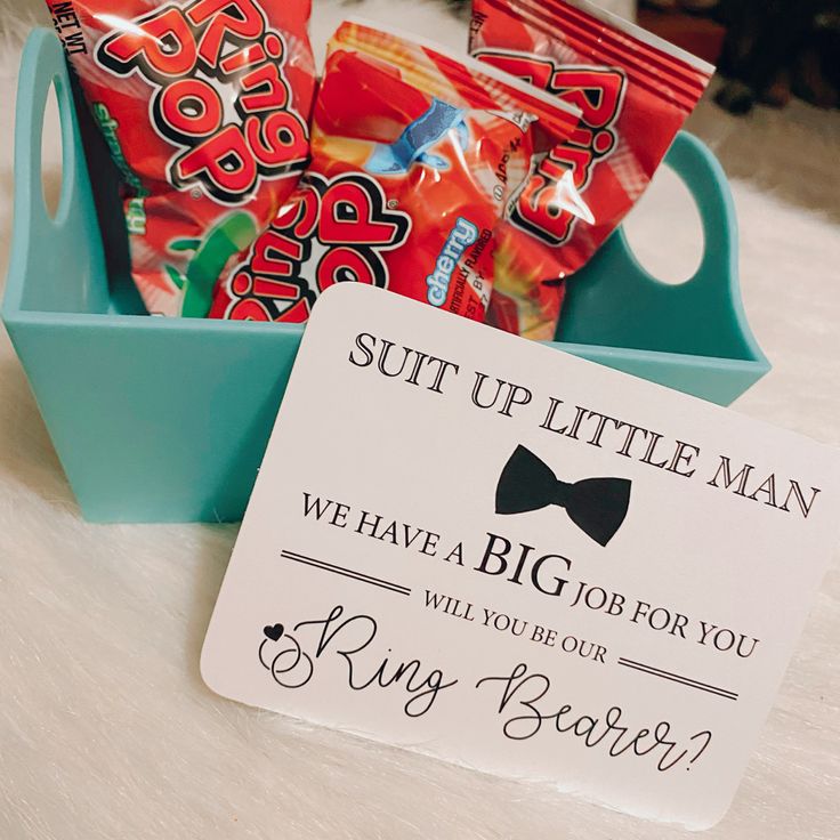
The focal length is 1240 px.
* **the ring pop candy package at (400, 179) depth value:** 31.4 cm
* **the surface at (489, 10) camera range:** 32.4 cm
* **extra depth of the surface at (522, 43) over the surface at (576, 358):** 5.5 cm
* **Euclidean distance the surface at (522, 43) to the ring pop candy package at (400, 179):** 5.0 cm
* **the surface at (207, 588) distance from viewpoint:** 29.9 cm
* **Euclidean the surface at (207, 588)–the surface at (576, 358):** 10.5 cm
